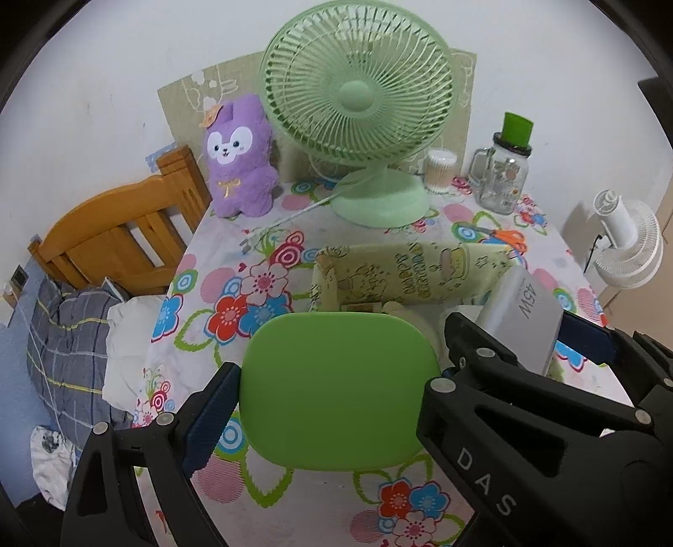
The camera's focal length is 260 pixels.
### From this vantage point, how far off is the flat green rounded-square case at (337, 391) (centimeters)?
I'd estimate 10 centimeters.

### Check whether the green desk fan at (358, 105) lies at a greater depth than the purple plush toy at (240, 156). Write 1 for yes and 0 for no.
0

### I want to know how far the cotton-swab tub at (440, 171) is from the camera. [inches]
I'd estimate 16 inches.

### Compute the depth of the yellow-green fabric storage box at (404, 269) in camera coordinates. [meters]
Roughly 0.24 meters from the viewpoint.

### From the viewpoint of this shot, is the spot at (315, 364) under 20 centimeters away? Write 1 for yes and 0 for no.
1

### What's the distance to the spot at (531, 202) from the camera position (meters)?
It's 0.42 meters away.

